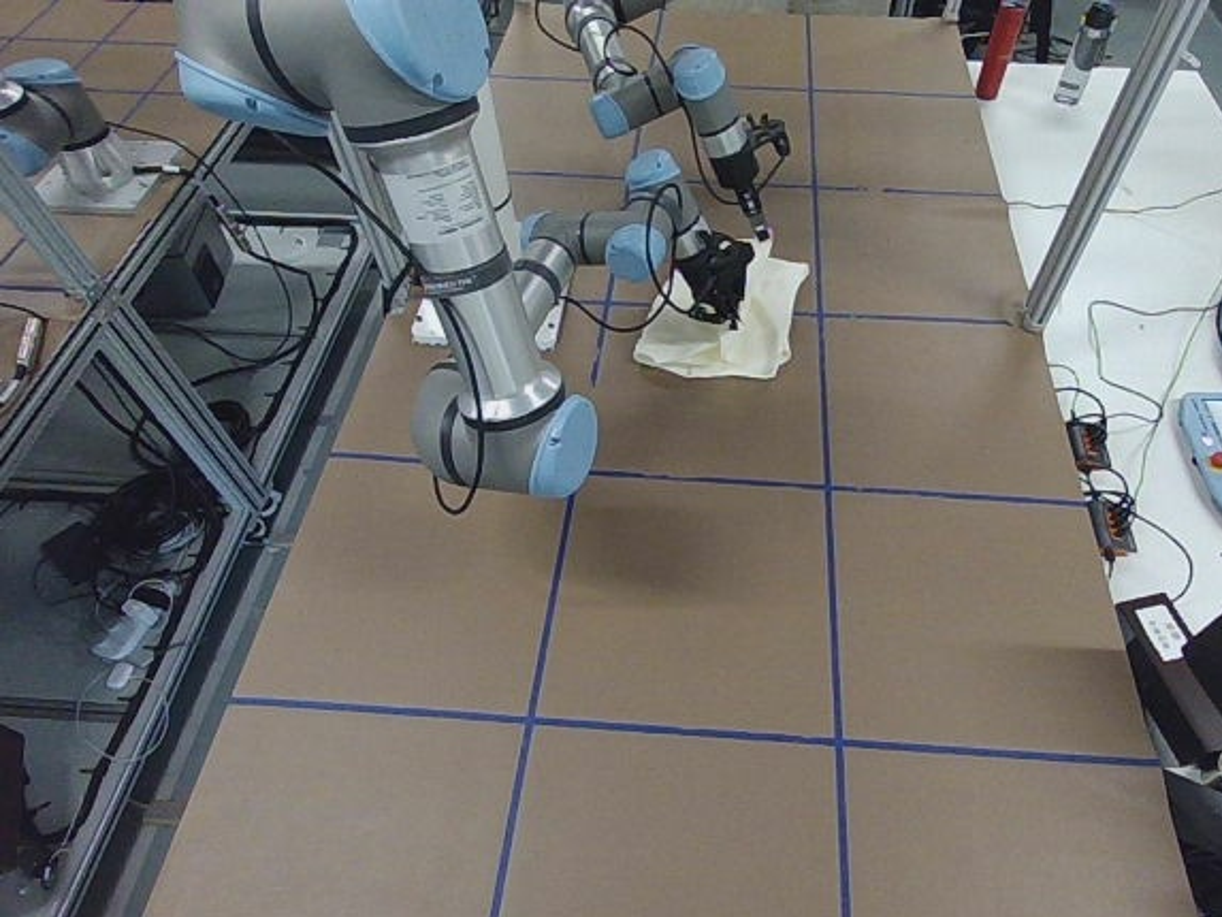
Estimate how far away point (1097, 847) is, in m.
0.94
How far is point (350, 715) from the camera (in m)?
1.03
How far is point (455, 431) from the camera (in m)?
0.87
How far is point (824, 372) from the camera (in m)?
1.38
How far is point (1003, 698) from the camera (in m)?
1.04
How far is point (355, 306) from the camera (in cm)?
264.8
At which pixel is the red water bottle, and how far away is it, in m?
(1005, 37), 1.971 m
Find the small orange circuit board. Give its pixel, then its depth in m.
(1088, 440), 1.380 m
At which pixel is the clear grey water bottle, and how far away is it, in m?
(1086, 56), 2.000 m
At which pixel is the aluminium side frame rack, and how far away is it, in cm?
(158, 423), 177.6 cm
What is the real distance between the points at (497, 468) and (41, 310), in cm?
125.5
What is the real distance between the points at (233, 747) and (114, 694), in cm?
107.8
